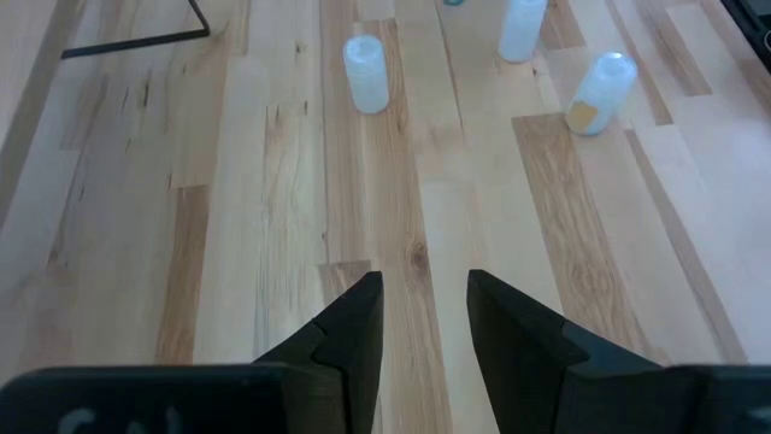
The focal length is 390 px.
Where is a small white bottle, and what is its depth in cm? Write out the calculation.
Position in the image: (363, 50)
Endpoints: (360, 35), (373, 112)
Size in the image = √((373 − 360)² + (112 − 35)²) = 78 px
True size ≈ 6.5 cm
Depth = focal length × true size / size in the image = 390 × 6.5 / 78 = 32.5 cm
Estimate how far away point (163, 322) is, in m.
0.286
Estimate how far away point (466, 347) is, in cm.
26.5
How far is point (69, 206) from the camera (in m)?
0.336
